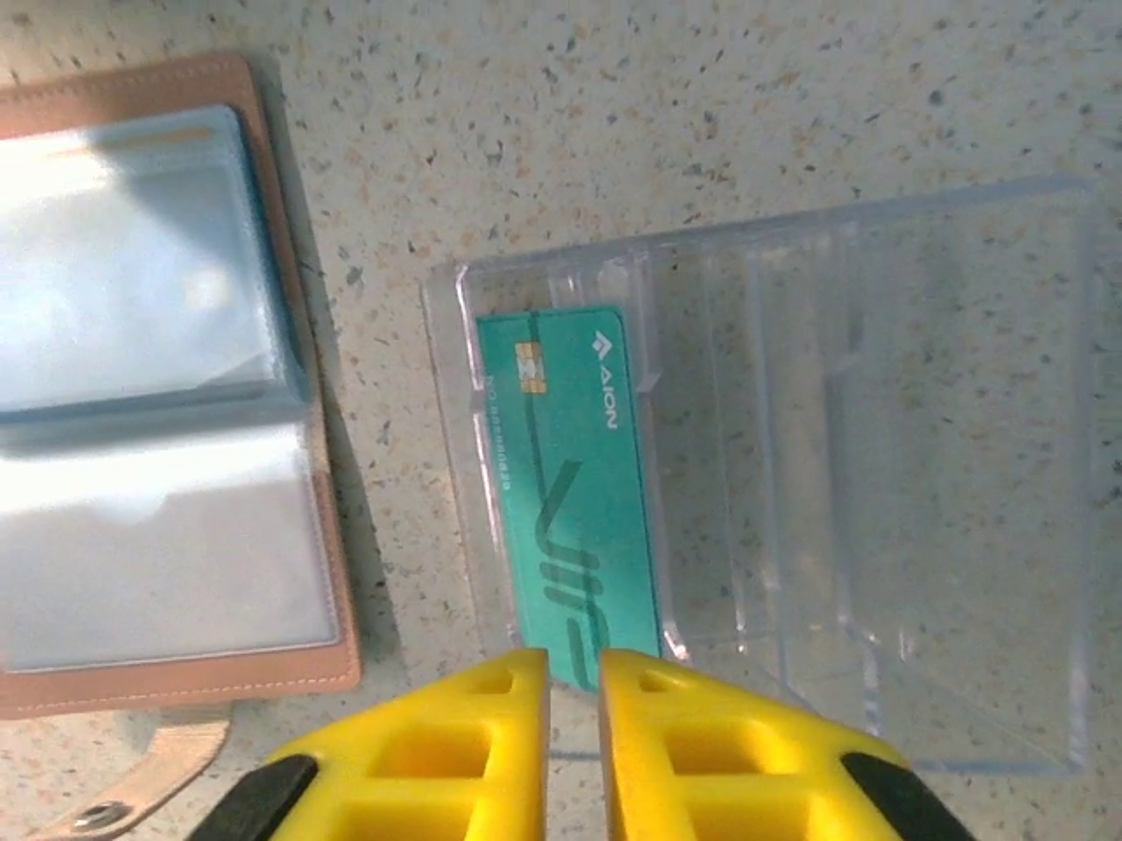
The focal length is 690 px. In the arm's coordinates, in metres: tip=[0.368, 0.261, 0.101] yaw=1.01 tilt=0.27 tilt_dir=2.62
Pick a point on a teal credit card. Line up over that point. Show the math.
Teal credit card: pixel (563, 428)
Going straight down, the gripper lands at: (575, 543)
Error right in the picture ≈ -0.002 m
Error up in the picture ≈ 0.024 m
Picture right, in the arm's axes = (cos(yaw), sin(yaw)) = (cos(1.01), sin(1.01)) = (0.532, 0.847)
Picture up, in the arm's axes = (-sin(yaw), cos(yaw)) = (-0.847, 0.532)
Move = error right * picture right + error up * picture up = -0.002 * (0.532, 0.847) + 0.024 * (-0.847, 0.532) = (-0.021, 0.011) m
Goal = tip + move = (0.368, 0.261) + (-0.021, 0.011) = (0.347, 0.272) m
Distance to move = sqrt((-0.021)^2 + 0.011^2) = 0.024 m
Lined up to begin with (within 0.02 m)? 0.024 >= 0.02, so no
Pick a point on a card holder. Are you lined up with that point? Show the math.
Card holder: pixel (172, 573)
Going straight down, the gripper lands at: (575, 543)
Error right in the picture ≈ -0.104 m
Error up in the picture ≈ -0.018 m
Picture right, in the arm's axes = (cos(yaw), sin(yaw)) = (cos(1.01), sin(1.01)) = (0.532, 0.847)
Picture up, in the arm's axes = (-sin(yaw), cos(yaw)) = (-0.847, 0.532)
Move = error right * picture right + error up * picture up = -0.104 * (0.532, 0.847) + (-0.018) * (-0.847, 0.532) = (-0.040, -0.098) m
Goal = tip + move = (0.368, 0.261) + (-0.040, -0.098) = (0.328, 0.163) m
Distance to move = sqrt((-0.040)^2 + (-0.098)^2) = 0.106 m
Lined up (within 0.02 m)? 0.106 >= 0.02, so no
